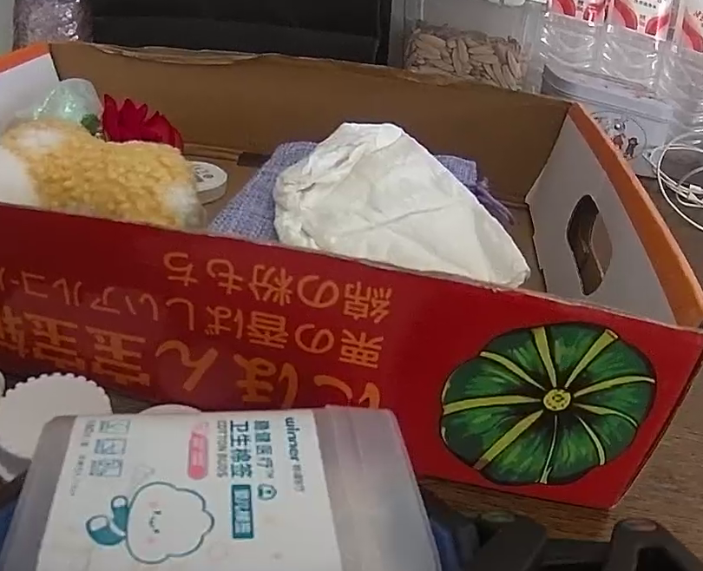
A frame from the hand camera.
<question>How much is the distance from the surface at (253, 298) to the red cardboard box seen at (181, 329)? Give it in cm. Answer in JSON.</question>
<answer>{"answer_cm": 2.5}</answer>
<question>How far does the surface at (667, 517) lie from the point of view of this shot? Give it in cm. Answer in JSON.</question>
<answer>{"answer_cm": 18.7}</answer>
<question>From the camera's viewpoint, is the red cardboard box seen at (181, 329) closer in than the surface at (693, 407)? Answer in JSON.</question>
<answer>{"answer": true}</answer>
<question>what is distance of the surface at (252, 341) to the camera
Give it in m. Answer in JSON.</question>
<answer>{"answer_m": 0.170}</answer>
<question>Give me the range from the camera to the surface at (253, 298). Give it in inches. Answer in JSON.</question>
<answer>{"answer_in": 6.4}</answer>
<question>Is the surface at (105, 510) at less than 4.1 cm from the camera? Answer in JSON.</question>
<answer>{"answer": false}</answer>
